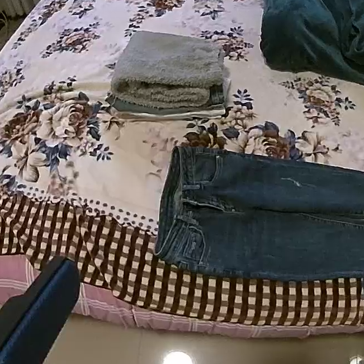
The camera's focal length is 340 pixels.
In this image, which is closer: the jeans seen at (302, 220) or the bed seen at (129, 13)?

the jeans

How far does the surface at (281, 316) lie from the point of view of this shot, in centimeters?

59.9 cm

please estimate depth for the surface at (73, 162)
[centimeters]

81.0 cm

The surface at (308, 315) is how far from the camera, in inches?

23.4 in

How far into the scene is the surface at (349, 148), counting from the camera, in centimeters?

79.8 cm

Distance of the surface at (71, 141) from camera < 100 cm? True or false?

true

